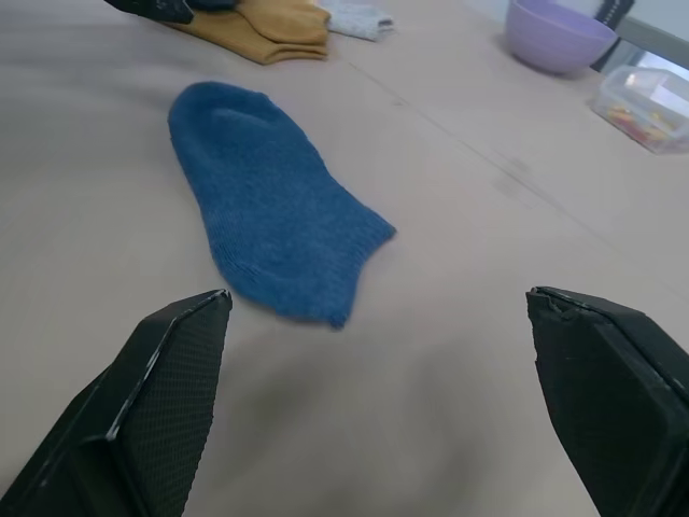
Operator: What's the difference between how far pixel (312, 267) is and how far pixel (620, 336) is from the camera?
1: 18.8 centimeters
2: 11.2 centimeters
Robot: 2
Operator: How far is pixel (355, 91) beyond pixel (374, 268) as seen from the camera?
1: 13.9 centimeters
2: 7.6 centimeters
Robot: 1
Operator: which of the sock at (269, 205) and pixel (466, 163) does the camera see from farther away
1: pixel (466, 163)
2: the sock at (269, 205)
Robot: 1
